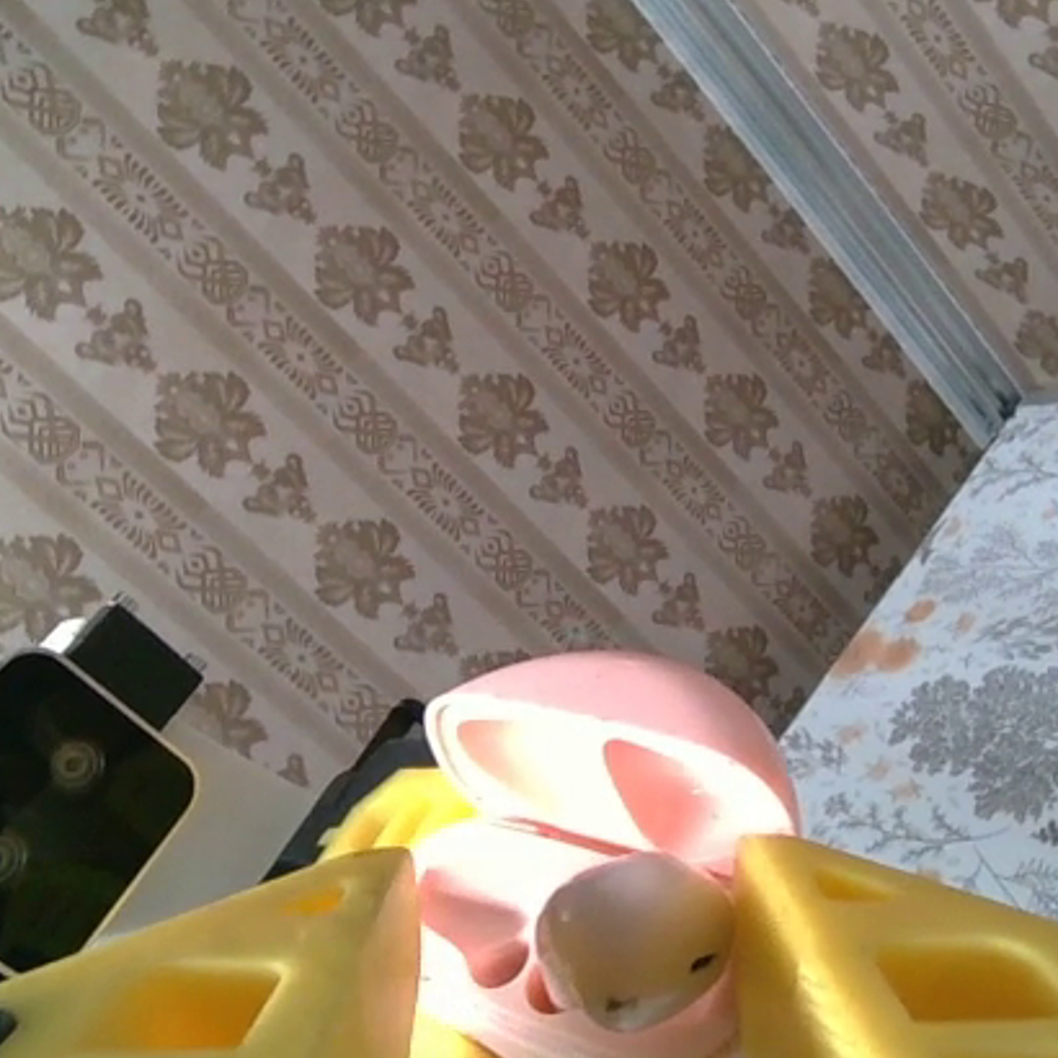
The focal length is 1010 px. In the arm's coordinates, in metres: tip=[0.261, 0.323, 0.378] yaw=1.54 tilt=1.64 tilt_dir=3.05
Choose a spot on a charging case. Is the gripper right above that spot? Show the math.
Charging case: pixel (597, 754)
Going straight down, the gripper lands at: (580, 891)
Offset right in the picture: about 0.005 m
Offset up in the picture: about 0.015 m
Picture right, in the arm's axes = (cos(yaw), sin(yaw)) = (cos(1.54), sin(1.54)) = (0.031, 1.000)
Picture up, in the arm's axes = (-sin(yaw), cos(yaw)) = (-1.000, 0.031)
Move = offset right * picture right + offset up * picture up = 0.005 * (0.031, 1.000) + 0.015 * (-1.000, 0.031) = (-0.015, 0.005) m
New position = tip + move = (0.261, 0.323) + (-0.015, 0.005) = (0.246, 0.328) m
Distance to move = sqrt((-0.015)^2 + 0.005^2) = 0.016 m
Lined up (within 0.02 m)? 0.016 < 0.02, so yes
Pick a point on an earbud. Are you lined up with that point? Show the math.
Earbud: pixel (630, 935)
Going straight down, the gripper lands at: (580, 891)
Offset right in the picture: about 0.002 m
Offset up in the picture: about -0.005 m
Picture right, in the arm's axes = (cos(yaw), sin(yaw)) = (cos(1.54), sin(1.54)) = (0.031, 1.000)
Picture up, in the arm's axes = (-sin(yaw), cos(yaw)) = (-1.000, 0.031)
Move = offset right * picture right + offset up * picture up = 0.002 * (0.031, 1.000) + (-0.005) * (-1.000, 0.031) = (0.005, 0.002) m
New position = tip + move = (0.261, 0.323) + (0.005, 0.002) = (0.266, 0.325) m
Distance to move = sqrt(0.005^2 + 0.002^2) = 0.005 m
Lined up (within 0.02 m)? 0.005 < 0.02, so yes
